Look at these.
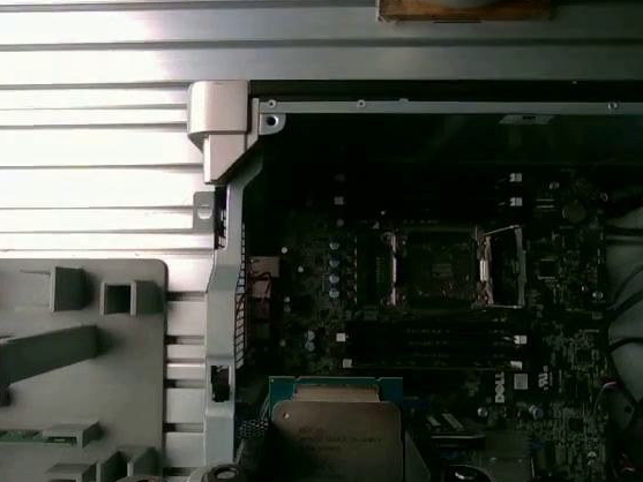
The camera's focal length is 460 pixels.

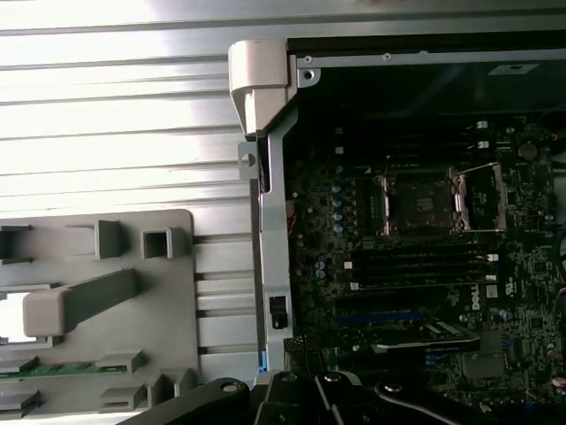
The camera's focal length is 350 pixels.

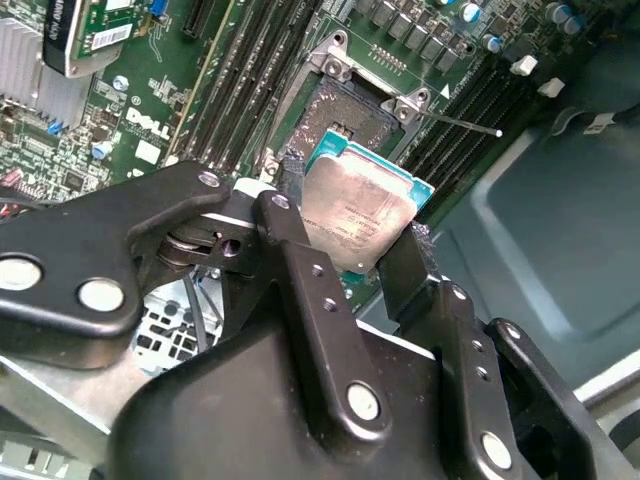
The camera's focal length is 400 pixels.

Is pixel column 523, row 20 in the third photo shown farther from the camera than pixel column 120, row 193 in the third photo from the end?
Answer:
no
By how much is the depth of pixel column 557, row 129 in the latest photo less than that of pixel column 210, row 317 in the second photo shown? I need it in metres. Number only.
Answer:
0.168
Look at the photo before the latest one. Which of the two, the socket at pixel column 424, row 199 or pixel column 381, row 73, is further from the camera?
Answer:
socket at pixel column 424, row 199
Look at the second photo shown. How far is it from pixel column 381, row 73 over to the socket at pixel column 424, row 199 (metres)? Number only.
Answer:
0.173
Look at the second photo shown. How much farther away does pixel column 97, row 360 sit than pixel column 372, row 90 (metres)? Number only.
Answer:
0.095
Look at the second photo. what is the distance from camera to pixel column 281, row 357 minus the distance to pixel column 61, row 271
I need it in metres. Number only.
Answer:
-0.161
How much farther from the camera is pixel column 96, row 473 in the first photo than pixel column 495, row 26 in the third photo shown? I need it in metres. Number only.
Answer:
0.190
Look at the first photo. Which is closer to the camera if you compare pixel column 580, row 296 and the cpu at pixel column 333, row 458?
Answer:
cpu at pixel column 333, row 458
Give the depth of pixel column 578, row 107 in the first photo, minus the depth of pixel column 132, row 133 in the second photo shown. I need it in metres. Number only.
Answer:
-0.127
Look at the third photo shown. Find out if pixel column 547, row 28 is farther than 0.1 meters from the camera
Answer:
yes
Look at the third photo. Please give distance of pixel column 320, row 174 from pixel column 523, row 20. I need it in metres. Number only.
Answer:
0.152
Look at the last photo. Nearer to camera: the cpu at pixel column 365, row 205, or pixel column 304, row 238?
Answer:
pixel column 304, row 238
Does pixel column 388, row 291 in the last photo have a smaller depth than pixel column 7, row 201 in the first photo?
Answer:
yes
